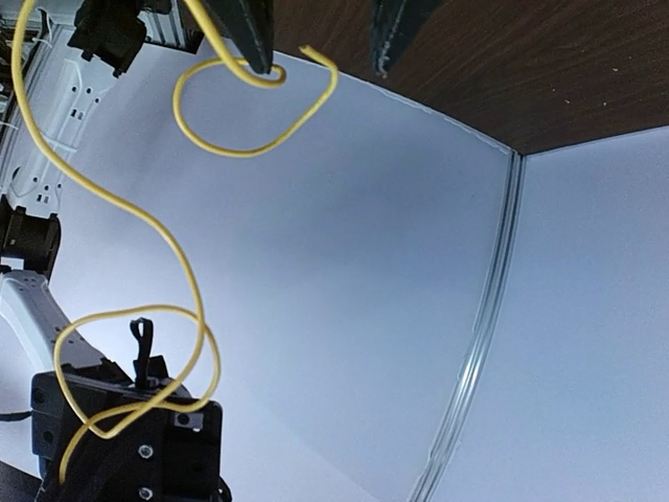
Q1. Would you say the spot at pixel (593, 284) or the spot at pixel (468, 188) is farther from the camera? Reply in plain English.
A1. Of the spot at pixel (593, 284) and the spot at pixel (468, 188), the one farther from the camera is the spot at pixel (468, 188).

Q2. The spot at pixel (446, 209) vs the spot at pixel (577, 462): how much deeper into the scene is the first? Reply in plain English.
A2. The extra depth of the spot at pixel (446, 209) over the spot at pixel (577, 462) is 11.4 inches.

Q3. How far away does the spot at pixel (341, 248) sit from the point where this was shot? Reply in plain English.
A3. The camera's distance to the spot at pixel (341, 248) comes out to 24.4 inches.

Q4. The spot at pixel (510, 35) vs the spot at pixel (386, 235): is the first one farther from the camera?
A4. no

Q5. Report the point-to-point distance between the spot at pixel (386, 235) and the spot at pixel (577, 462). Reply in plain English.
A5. The direct distance between the spot at pixel (386, 235) and the spot at pixel (577, 462) works out to 20.9 inches.

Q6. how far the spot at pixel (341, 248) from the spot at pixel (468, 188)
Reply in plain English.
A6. A string stretched from the spot at pixel (341, 248) to the spot at pixel (468, 188) would measure 12.0 inches.

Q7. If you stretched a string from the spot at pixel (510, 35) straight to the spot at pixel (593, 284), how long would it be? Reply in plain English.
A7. Taking depth into account, the spot at pixel (510, 35) and the spot at pixel (593, 284) are 16.4 inches apart.

